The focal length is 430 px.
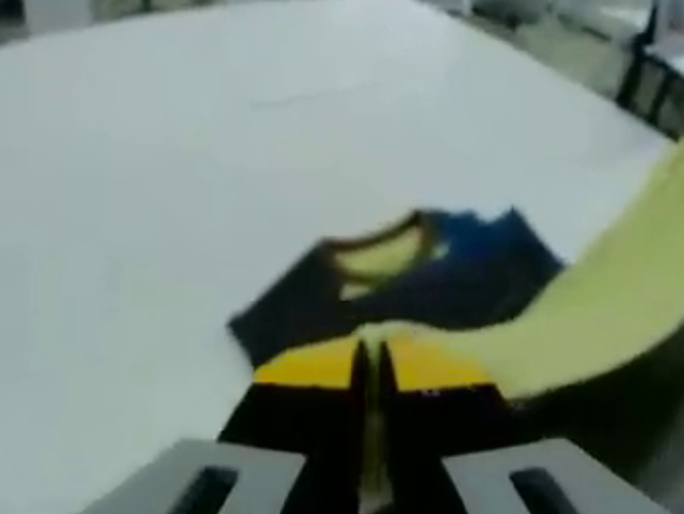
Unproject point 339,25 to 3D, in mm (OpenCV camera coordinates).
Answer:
(-10, -571, 962)

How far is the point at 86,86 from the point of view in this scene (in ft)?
2.132

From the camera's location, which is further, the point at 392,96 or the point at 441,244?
the point at 392,96

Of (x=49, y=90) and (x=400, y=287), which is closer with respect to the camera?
(x=400, y=287)

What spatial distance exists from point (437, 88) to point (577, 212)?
0.376 metres

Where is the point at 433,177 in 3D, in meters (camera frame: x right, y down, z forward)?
(0.121, -0.104, 0.557)

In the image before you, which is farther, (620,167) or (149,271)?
(620,167)

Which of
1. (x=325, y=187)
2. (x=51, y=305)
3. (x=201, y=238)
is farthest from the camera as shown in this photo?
(x=325, y=187)

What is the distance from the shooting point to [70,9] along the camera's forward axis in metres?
1.669

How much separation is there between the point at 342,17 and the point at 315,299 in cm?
90.7

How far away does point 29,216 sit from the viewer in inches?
16.84

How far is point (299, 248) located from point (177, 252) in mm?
129

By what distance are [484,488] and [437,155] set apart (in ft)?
1.892

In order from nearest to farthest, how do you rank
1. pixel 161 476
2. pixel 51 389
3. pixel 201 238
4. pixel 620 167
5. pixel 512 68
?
pixel 161 476
pixel 51 389
pixel 201 238
pixel 620 167
pixel 512 68

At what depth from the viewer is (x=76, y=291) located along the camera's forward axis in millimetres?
376

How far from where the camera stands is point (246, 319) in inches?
14.86

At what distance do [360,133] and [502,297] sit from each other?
13.10 inches

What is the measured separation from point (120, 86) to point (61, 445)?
622mm

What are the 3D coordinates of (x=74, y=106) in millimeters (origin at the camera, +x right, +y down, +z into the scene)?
(-463, -226, 599)

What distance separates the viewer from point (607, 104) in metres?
0.795

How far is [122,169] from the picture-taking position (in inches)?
19.96

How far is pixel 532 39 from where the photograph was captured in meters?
3.369

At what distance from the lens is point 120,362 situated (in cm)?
33.6
